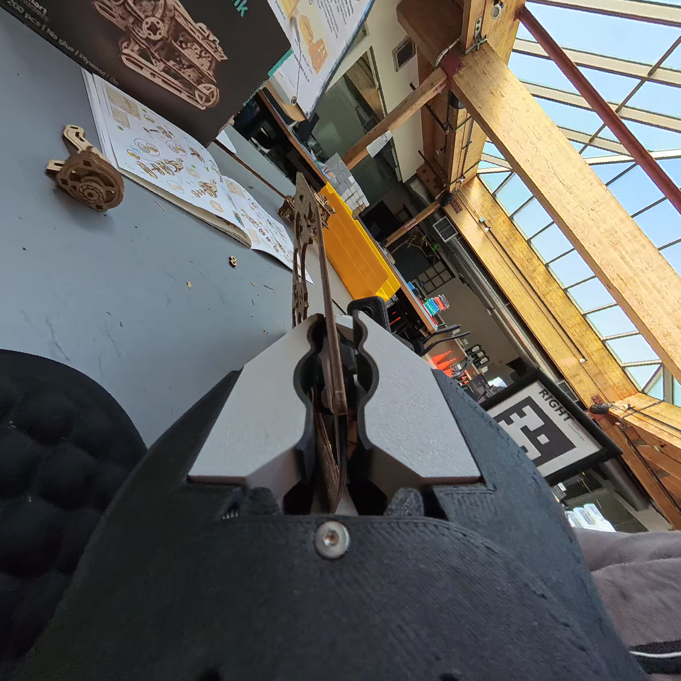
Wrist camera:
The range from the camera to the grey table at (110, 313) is 154 millimeters.
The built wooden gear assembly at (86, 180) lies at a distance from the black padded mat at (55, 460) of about 166 millimeters.
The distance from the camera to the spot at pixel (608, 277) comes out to 3623 millimeters.
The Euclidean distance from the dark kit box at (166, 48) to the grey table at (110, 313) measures 305 millimeters.
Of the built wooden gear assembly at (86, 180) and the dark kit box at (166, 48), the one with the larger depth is the dark kit box.
